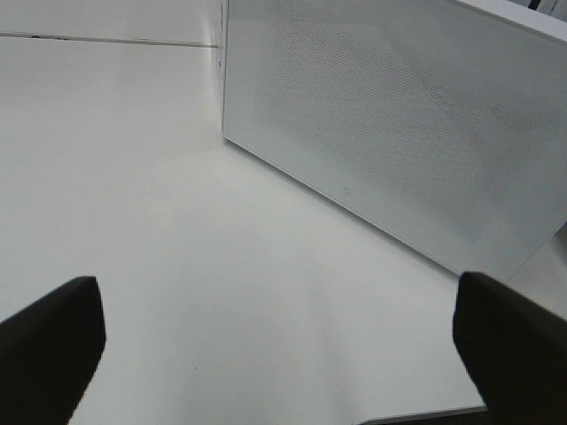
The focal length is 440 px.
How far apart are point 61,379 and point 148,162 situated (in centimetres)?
41.8

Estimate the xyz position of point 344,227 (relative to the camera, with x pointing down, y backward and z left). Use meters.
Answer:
(0.037, -0.463, -0.066)

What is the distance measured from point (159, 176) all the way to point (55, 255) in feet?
0.432

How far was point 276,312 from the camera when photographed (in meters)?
0.390

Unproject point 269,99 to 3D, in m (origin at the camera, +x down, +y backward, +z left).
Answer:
(-0.093, -0.435, 0.012)

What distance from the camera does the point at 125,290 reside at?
388 mm

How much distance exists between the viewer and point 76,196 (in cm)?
45.4

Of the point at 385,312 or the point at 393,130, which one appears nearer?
the point at 393,130

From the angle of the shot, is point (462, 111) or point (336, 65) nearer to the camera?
point (462, 111)

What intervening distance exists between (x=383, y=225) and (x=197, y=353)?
21.8cm

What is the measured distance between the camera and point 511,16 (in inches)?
10.80

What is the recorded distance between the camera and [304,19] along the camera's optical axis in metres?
0.360

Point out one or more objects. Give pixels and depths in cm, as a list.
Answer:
- door [399,115]: 35.7 cm

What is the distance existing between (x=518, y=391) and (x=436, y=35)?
0.862 ft

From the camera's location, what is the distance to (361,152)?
405mm

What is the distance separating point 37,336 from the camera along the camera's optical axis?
9.0 centimetres

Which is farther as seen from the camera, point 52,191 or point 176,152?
point 176,152

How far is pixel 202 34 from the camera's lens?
2.308ft
